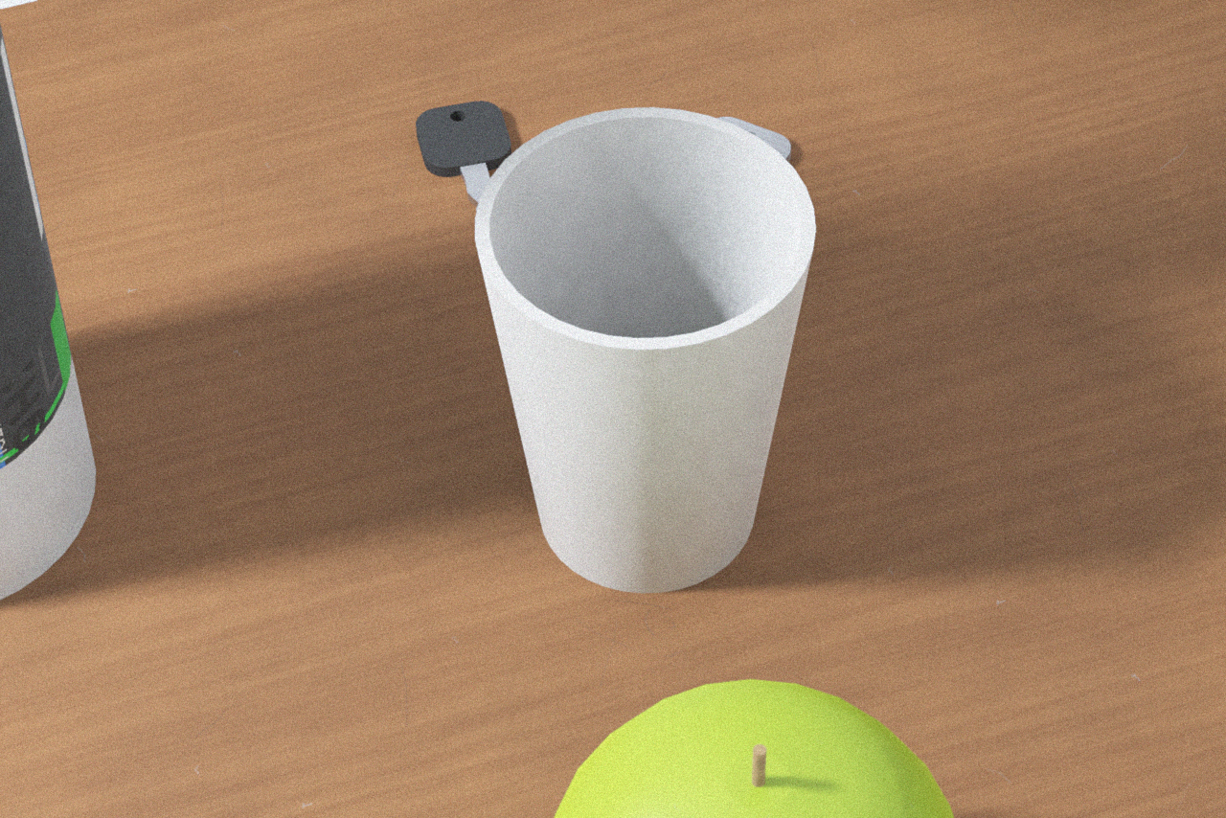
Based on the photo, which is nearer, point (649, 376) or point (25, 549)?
point (649, 376)

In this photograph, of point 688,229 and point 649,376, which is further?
point 688,229

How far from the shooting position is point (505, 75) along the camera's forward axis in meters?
0.80

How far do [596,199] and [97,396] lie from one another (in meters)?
0.14

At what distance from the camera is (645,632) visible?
679mm

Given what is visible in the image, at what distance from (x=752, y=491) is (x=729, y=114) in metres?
0.15

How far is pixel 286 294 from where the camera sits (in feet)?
2.46

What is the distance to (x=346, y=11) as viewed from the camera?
0.82m

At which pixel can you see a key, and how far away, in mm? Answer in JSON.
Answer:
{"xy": [464, 143], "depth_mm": 779}

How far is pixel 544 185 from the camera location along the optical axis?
656mm

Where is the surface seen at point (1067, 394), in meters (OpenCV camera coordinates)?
(0.108, -0.004, 0.724)

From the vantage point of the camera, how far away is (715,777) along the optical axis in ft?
1.84

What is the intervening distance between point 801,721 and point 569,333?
9.5cm

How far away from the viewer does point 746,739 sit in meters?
0.57

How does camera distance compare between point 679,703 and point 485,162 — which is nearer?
point 679,703

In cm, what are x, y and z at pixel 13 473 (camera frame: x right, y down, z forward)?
(-13.1, 1.4, 66.5)

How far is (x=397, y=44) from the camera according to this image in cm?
81.0

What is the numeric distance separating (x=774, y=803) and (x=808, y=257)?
125 millimetres
